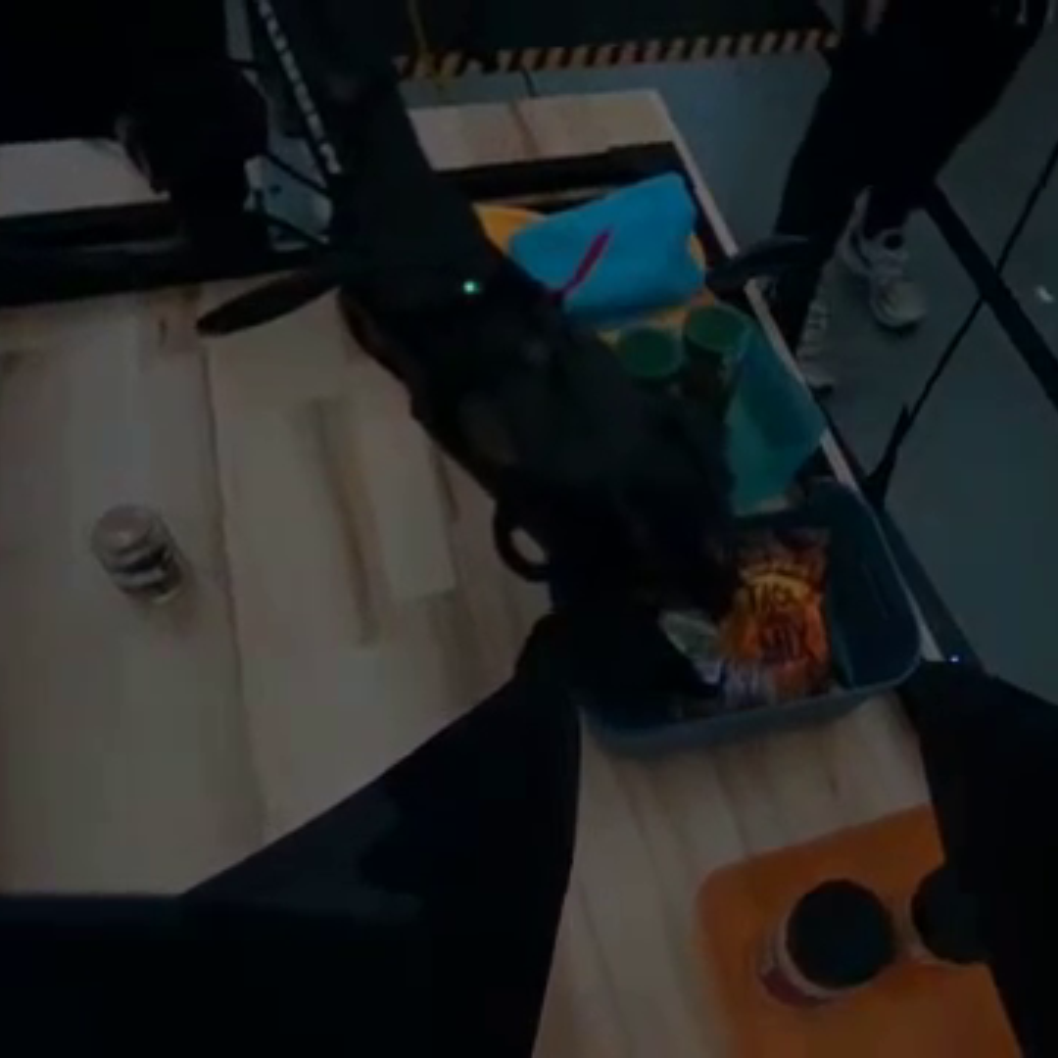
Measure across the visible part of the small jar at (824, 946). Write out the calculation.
Real size ≈ 4.3 cm
Opposite edges: (789, 911), (862, 984)
Size in pixels = √((862 - 789)² + (984 - 911)²) = 103 px
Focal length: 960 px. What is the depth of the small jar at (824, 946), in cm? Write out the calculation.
Depth = focal length · real size / size in pixels = 960 · 4.3 / 103 = 40.1 cm
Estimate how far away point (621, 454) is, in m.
0.41
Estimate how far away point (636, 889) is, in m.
0.53
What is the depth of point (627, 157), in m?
0.86
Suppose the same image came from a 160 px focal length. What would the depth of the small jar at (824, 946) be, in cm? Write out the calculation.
Depth = focal length · real size / size in pixels = 160 · 4.3 / 103 = 6.7 cm
